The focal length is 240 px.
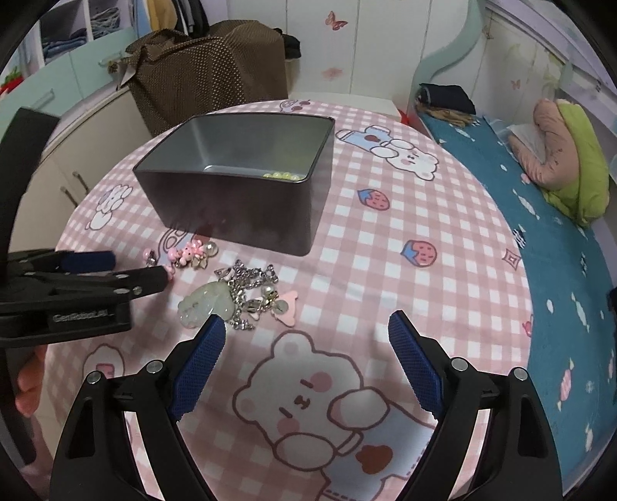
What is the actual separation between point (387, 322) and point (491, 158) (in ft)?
3.88

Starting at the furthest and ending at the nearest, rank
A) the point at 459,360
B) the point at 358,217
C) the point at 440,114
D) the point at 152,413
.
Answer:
the point at 440,114, the point at 358,217, the point at 459,360, the point at 152,413

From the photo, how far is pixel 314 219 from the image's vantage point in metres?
0.17

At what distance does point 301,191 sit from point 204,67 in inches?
31.36

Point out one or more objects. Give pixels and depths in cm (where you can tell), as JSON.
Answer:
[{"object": "pale green pendant", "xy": [204, 303], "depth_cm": 15.0}, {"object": "grey metal tin", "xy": [239, 208], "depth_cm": 14.9}, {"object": "brown bag", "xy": [208, 73], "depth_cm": 56.6}, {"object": "yellow bead bracelet", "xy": [281, 175]}, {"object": "blue sheet", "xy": [558, 246]}, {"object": "round table", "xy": [443, 215], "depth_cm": 20.1}]

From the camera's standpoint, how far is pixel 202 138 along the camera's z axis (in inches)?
8.38

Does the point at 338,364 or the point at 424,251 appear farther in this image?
the point at 424,251

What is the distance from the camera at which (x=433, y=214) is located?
0.20 metres

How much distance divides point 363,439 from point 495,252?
199mm

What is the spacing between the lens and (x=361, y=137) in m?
0.28

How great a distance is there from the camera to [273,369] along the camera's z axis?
0.13 m

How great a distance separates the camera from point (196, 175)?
0.13 meters

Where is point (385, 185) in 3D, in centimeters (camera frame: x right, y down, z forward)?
(8.2, -7.2, 22.4)

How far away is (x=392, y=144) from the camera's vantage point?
273 mm

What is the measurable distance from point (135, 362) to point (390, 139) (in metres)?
0.37

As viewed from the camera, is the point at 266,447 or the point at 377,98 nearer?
the point at 266,447

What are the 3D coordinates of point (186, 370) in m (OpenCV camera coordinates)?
(-0.042, 0.041, 0.071)

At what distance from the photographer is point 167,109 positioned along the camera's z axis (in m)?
0.70
